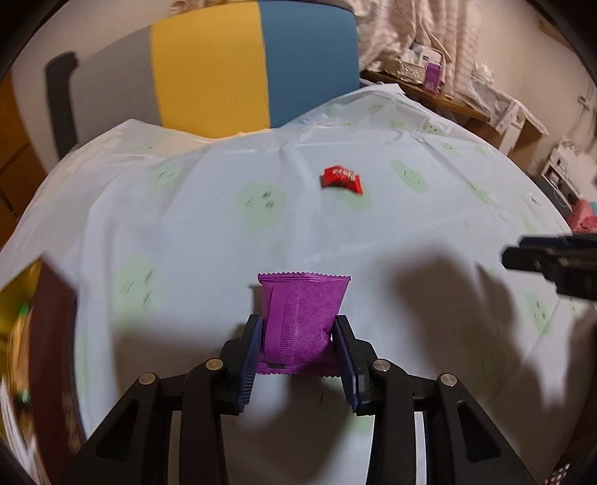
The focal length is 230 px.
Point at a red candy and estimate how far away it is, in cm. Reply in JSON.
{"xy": [336, 175], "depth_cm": 21.7}
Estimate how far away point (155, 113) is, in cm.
54.2
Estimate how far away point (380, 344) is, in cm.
13.2
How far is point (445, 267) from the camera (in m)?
0.169
